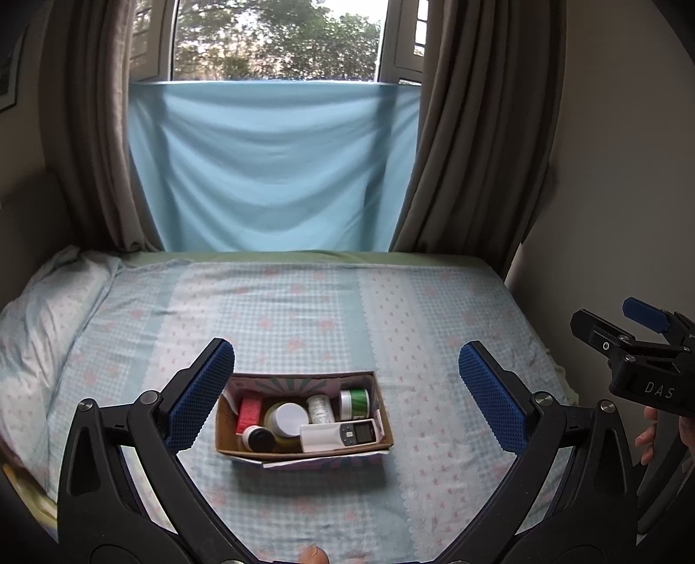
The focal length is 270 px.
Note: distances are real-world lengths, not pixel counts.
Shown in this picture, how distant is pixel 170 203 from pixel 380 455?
1236mm

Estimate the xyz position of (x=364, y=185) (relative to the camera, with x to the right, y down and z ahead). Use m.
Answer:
(0.071, -0.334, 1.097)

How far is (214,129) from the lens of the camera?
85.5cm

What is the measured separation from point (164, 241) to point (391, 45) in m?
1.345

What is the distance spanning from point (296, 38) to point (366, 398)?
3.838ft

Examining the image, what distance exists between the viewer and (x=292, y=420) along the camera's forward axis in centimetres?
44.7

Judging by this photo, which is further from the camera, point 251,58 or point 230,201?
point 230,201

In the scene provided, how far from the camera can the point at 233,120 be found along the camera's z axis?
0.853 m

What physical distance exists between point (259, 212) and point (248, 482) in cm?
100.0

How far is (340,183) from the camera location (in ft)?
3.532

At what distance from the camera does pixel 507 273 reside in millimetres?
1097

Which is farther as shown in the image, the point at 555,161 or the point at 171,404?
the point at 555,161

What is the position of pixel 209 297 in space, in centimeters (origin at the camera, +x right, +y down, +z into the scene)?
(-43.2, 10.1, 75.2)

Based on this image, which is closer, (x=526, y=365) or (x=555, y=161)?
(x=526, y=365)

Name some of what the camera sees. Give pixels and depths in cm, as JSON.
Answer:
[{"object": "box", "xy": [303, 447], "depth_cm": 40.2}]

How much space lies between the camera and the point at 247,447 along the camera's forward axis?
15.09 inches

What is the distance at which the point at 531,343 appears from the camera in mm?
696

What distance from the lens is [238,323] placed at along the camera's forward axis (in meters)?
0.693
